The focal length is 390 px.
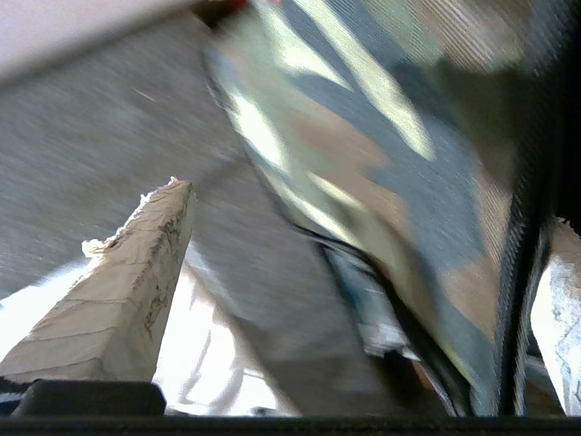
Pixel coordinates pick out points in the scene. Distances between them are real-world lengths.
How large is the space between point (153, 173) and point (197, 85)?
0.519 feet

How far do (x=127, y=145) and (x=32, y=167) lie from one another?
0.430ft

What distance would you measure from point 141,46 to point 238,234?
34.2 cm

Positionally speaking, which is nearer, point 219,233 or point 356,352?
point 219,233

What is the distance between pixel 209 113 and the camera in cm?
64.8

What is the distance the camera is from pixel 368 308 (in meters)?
0.765

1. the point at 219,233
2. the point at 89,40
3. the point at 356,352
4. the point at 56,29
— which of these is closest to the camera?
the point at 56,29

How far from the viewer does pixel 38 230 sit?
596 mm

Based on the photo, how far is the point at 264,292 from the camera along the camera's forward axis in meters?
0.766

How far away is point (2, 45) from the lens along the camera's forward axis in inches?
18.50

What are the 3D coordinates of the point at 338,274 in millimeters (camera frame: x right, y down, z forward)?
(99, 115, 792)

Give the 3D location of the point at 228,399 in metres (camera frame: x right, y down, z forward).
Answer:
(-0.121, 0.358, 0.772)

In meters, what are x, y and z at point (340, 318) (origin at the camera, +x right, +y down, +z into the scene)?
(0.109, 0.216, 0.832)

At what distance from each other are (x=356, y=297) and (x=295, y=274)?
130 mm

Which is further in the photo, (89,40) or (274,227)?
(274,227)

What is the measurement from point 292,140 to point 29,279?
0.547 m

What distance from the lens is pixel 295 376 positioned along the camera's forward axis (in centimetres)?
82.0

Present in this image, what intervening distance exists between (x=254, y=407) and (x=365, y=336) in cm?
26.5

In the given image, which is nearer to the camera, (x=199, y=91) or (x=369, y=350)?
(x=199, y=91)

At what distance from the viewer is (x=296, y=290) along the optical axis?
788mm

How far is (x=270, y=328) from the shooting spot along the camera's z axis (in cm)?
78.4

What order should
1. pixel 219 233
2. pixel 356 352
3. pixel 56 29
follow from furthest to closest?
1. pixel 356 352
2. pixel 219 233
3. pixel 56 29

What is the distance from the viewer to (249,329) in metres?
0.769
